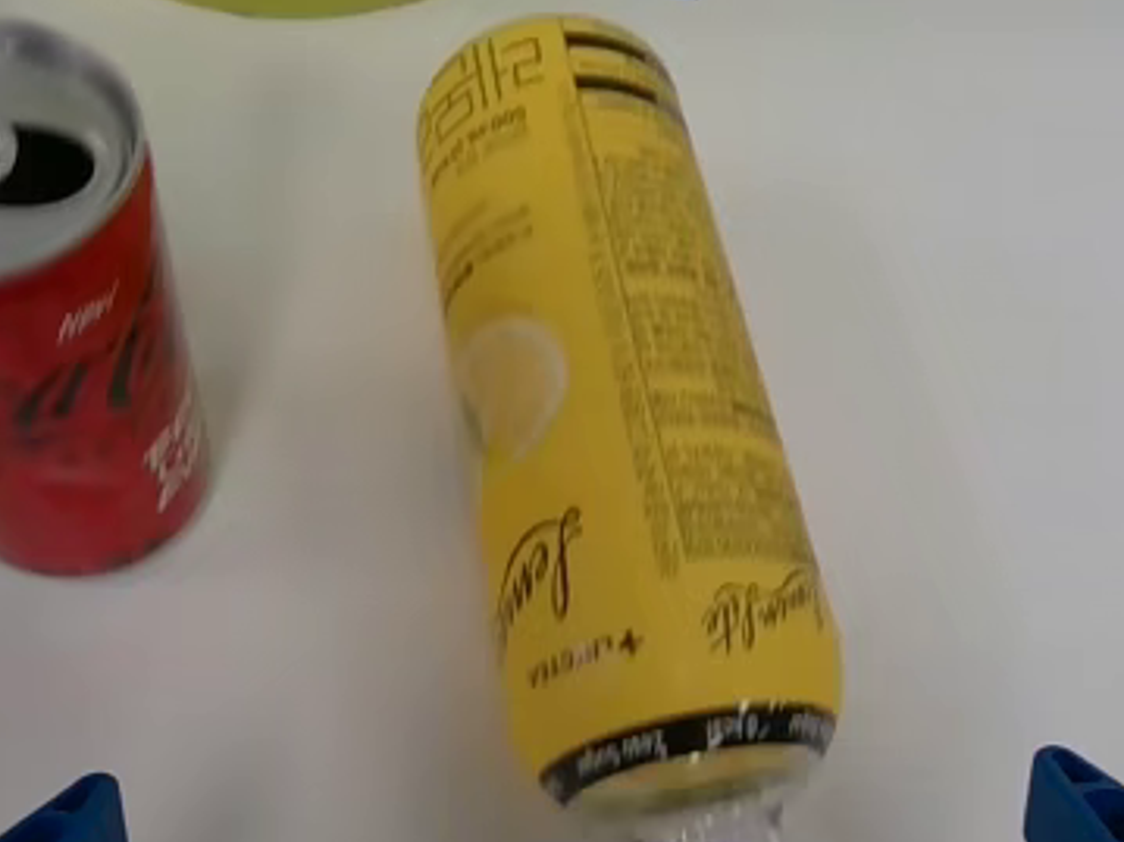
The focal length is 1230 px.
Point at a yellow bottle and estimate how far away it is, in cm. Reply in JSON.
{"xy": [634, 439], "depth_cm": 22.0}
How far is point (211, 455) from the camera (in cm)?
27.5
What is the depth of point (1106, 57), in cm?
39.6
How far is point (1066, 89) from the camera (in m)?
0.39
